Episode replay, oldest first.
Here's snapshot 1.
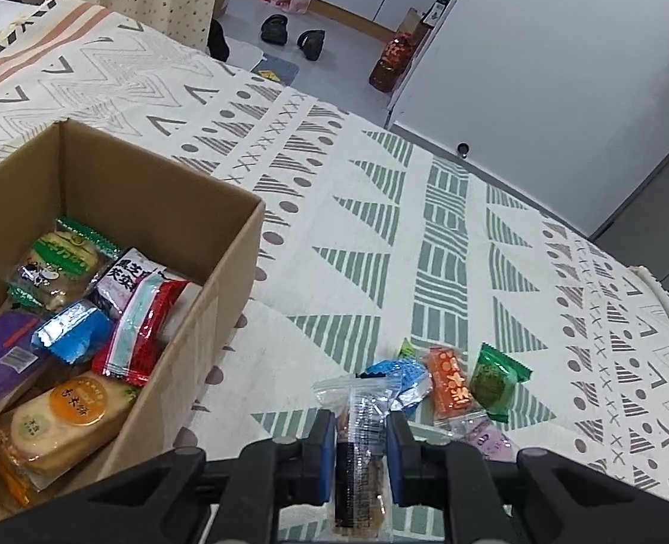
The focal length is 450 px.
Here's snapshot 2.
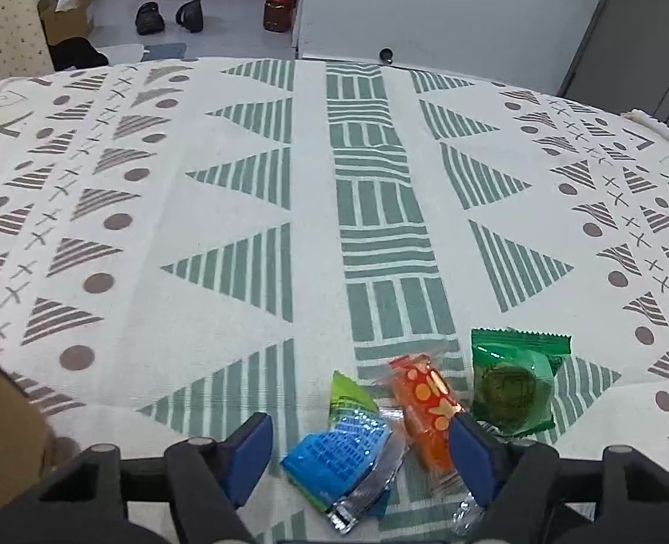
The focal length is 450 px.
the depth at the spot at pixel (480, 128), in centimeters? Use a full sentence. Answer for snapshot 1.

Relative to the camera, the spot at pixel (480, 128) sits at a depth of 147.5 cm.

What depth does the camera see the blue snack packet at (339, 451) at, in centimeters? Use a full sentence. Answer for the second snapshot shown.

Seen from the camera, the blue snack packet at (339, 451) lies at a depth of 15.1 cm.

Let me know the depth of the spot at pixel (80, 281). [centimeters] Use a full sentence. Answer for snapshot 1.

The z-distance from the camera to the spot at pixel (80, 281) is 23.6 cm.

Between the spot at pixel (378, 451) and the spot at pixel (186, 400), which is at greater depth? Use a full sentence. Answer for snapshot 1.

Looking at the spot at pixel (378, 451) and the spot at pixel (186, 400), the one further back is the spot at pixel (186, 400).

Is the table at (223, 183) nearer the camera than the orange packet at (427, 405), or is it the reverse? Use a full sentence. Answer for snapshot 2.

Checking the table at (223, 183) against the orange packet at (427, 405), the one with less depth is the orange packet.

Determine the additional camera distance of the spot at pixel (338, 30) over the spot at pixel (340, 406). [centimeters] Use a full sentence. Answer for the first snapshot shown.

Along the optical axis, the spot at pixel (338, 30) is offset behind the spot at pixel (340, 406) by 204.7 cm.

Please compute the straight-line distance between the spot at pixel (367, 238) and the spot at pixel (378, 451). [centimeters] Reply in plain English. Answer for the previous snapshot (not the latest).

Straight-line distance, the spot at pixel (367, 238) to the spot at pixel (378, 451): 30.0 cm.

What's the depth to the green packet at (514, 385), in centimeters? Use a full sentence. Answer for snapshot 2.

The image puts the green packet at (514, 385) at a depth of 17.1 cm.

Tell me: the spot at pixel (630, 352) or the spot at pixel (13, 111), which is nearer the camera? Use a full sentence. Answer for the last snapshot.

Comparing the spot at pixel (630, 352) and the spot at pixel (13, 111), the smaller distance from the camera belongs to the spot at pixel (630, 352).

